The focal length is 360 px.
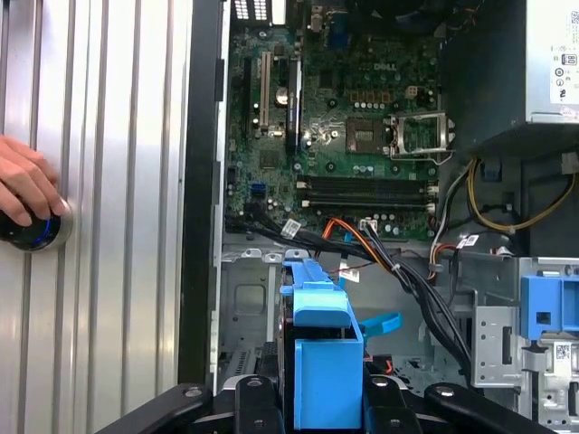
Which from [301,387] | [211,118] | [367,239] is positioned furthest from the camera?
[367,239]

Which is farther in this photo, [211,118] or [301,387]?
[211,118]

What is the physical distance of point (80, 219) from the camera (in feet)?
1.397

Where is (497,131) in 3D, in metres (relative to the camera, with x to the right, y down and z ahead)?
(0.185, -0.079, 0.314)

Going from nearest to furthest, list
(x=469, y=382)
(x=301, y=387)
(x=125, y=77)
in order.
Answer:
1. (x=301, y=387)
2. (x=469, y=382)
3. (x=125, y=77)

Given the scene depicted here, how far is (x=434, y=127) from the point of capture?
417mm

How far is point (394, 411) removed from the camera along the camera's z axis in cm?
9.6

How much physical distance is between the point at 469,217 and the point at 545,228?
0.247 feet

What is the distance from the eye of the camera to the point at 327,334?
4.60 inches

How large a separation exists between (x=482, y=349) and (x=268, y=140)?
0.293 m

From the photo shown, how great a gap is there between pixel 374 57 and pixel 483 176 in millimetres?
193

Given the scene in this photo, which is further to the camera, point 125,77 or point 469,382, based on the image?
point 125,77

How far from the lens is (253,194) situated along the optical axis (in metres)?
0.404

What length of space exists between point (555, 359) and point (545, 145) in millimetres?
193

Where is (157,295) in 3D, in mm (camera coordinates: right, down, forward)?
(-154, 88, 425)

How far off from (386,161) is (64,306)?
1.364 ft

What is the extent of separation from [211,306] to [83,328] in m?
0.258

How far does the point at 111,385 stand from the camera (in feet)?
1.375

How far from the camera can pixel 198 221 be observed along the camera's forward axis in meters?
0.253

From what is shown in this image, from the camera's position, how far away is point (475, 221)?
0.391 metres

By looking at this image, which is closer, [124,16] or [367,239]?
[367,239]

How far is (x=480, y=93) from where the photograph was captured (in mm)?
342

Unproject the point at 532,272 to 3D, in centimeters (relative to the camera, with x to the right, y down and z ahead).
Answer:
(18.6, 3.9, 26.9)
